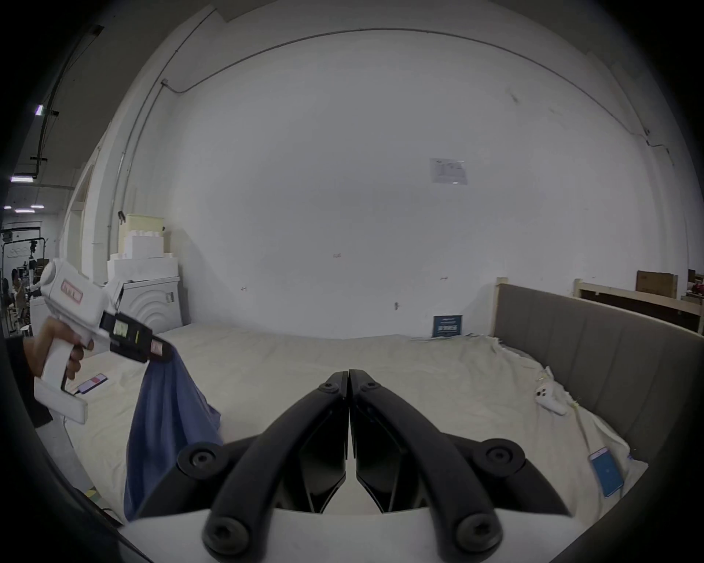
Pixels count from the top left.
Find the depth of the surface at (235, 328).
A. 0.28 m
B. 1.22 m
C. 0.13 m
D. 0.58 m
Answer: B.
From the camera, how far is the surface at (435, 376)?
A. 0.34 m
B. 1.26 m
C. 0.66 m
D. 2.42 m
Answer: C.
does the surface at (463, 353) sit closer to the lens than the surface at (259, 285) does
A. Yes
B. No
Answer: A.
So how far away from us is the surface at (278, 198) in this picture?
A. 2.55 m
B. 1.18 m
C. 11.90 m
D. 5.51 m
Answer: B.
